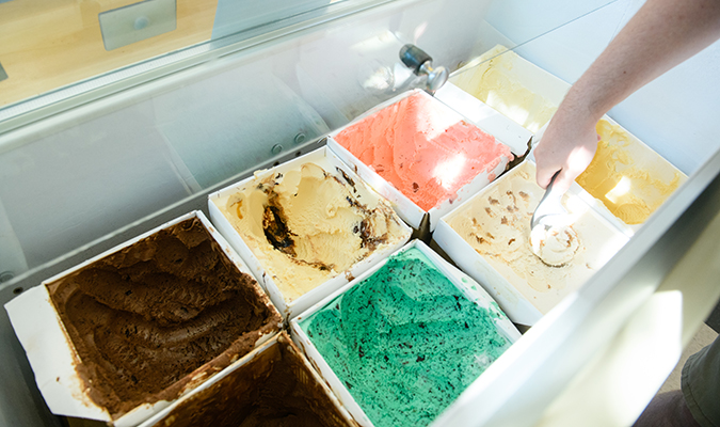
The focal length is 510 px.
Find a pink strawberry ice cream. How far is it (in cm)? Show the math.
Location: (422, 149)
Endpoints: (339, 132), (510, 158)
Size in pixels = √((510 - 339)² + (158 - 132)²) = 173 px
Real size ≈ 28.8 cm
Depth = focal length × real size / size in pixels = 510 × 28.8 / 173 = 84.9 cm
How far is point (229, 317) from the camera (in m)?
0.636
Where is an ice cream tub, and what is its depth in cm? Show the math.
Location: (306, 227)
Endpoints: (212, 221), (409, 234)
Size in pixels = √((409 - 212)² + (234 - 221)²) = 197 px
Real size ≈ 27.9 cm
Depth = focal length × real size / size in pixels = 510 × 27.9 / 197 = 72.2 cm
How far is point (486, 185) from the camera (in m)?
0.809
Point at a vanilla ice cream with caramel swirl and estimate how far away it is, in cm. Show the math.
Location: (540, 251)
Endpoints: (461, 206), (602, 266)
Size in pixels = √((602 - 461)² + (266 - 206)²) = 153 px
Real size ≈ 22.7 cm
Depth = focal length × real size / size in pixels = 510 × 22.7 / 153 = 75.7 cm
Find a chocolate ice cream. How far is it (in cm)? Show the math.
Location: (160, 316)
Endpoints: (75, 346), (256, 284)
Size in pixels = √((256 - 75)² + (346 - 284)²) = 191 px
Real size ≈ 23.2 cm
Depth = focal length × real size / size in pixels = 510 × 23.2 / 191 = 61.9 cm
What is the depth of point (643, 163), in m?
0.932
